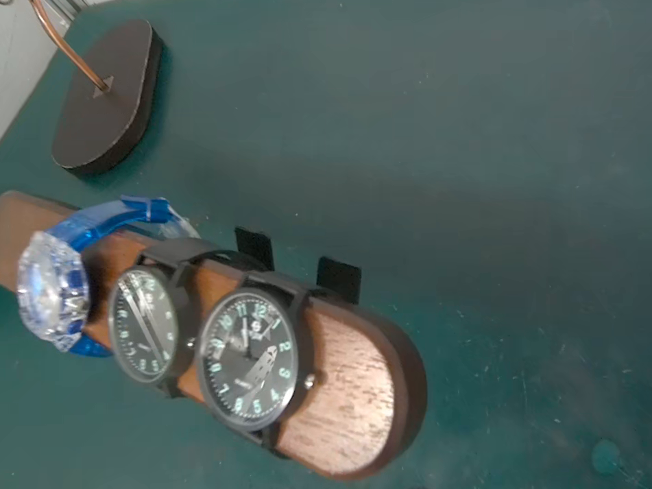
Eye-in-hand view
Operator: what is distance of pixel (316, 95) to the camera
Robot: 43.7 centimeters
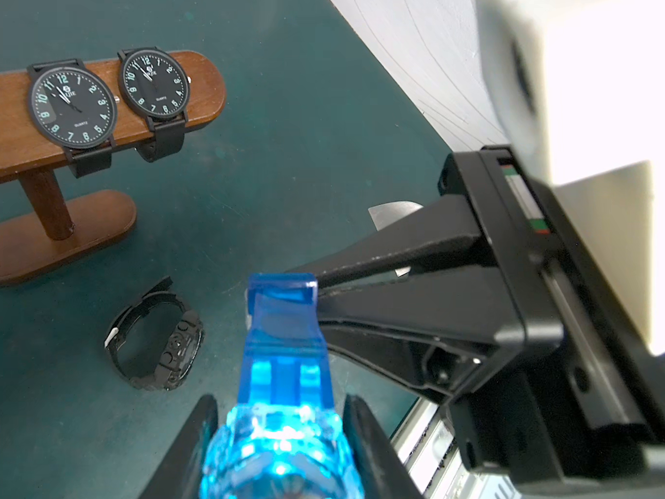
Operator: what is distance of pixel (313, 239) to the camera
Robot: 38.7 centimeters
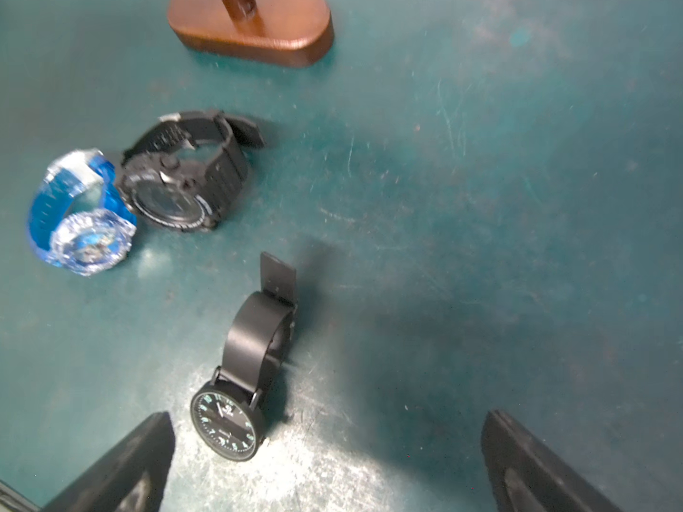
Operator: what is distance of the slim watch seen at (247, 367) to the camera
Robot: 14.8 centimeters
